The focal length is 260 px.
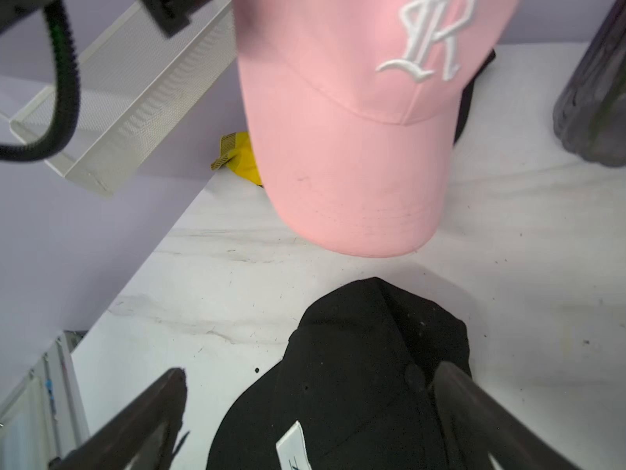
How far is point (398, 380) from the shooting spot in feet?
0.579

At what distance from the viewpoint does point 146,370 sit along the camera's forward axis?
34.7 centimetres

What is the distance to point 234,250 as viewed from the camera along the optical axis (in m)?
0.388

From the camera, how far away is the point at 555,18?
1.090 ft

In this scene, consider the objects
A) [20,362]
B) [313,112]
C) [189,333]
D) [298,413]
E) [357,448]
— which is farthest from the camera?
[20,362]

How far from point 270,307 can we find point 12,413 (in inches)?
18.48

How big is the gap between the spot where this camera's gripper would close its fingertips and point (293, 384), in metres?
0.115

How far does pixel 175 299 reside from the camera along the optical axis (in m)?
0.387

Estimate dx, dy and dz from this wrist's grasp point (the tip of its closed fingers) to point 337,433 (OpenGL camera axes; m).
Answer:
(0.017, -0.069, -0.075)

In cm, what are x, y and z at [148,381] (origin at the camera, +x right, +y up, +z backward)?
(-21.3, -17.6, -33.8)

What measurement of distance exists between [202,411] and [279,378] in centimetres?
13.9

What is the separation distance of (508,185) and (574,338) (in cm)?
14.1

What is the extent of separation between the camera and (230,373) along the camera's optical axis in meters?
0.300

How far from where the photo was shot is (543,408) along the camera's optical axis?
0.636 ft

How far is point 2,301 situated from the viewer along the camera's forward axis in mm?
380

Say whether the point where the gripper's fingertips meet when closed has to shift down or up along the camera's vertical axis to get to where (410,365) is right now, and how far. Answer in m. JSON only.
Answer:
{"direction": "down", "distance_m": 0.032}

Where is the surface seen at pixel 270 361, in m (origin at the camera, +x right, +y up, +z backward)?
(-0.047, -0.129, -0.289)

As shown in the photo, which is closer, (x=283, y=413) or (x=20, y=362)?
(x=283, y=413)

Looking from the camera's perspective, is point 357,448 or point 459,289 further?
point 459,289

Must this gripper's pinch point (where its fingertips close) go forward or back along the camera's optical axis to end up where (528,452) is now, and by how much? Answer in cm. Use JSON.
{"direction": "back", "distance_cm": 3.6}

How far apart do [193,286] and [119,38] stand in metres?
0.334

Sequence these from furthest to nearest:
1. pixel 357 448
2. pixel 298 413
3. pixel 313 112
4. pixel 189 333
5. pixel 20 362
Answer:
pixel 20 362 > pixel 189 333 > pixel 298 413 > pixel 357 448 > pixel 313 112

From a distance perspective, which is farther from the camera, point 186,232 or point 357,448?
point 186,232

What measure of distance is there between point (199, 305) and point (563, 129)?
45.1cm

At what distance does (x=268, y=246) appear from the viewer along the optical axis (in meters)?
0.365

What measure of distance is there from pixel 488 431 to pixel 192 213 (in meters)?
0.488

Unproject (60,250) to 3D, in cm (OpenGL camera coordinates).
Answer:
(-39.8, -2.3, -40.4)
